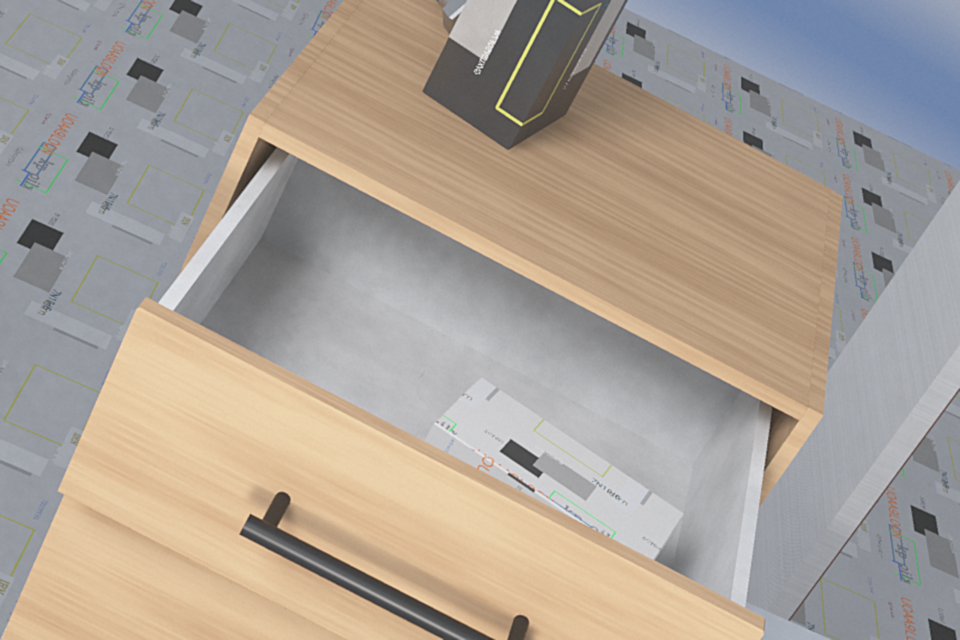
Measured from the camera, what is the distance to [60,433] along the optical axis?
3.09 metres

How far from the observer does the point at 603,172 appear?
1166 mm

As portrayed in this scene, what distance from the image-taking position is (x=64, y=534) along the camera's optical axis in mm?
971

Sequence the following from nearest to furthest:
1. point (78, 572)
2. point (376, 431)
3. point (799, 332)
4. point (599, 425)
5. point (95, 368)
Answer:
point (376, 431) < point (78, 572) < point (799, 332) < point (599, 425) < point (95, 368)

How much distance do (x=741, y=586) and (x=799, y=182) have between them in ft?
1.38

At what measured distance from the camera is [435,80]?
113.7 cm

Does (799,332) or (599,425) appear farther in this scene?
(599,425)

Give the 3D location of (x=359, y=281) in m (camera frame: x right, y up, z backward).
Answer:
(-0.075, 0.024, -1.185)

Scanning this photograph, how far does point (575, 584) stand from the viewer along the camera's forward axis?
890 mm

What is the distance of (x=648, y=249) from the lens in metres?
1.11

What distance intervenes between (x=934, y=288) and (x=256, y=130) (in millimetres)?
1836

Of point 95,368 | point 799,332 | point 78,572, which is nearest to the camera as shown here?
point 78,572

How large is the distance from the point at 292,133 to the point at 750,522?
1.055ft

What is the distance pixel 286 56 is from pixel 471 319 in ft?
11.16

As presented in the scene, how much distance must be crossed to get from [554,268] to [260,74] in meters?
3.41

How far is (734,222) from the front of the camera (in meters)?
1.19

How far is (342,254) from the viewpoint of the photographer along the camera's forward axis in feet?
3.87

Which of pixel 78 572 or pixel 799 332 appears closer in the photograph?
pixel 78 572

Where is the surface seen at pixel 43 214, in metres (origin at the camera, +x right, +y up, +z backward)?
(-0.814, 0.197, -3.553)

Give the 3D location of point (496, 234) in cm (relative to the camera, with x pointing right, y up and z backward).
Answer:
(0.9, 4.7, -104.5)

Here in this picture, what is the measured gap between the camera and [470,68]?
112.5 centimetres

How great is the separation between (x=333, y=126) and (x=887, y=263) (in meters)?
4.18

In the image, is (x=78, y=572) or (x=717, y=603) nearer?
(x=717, y=603)
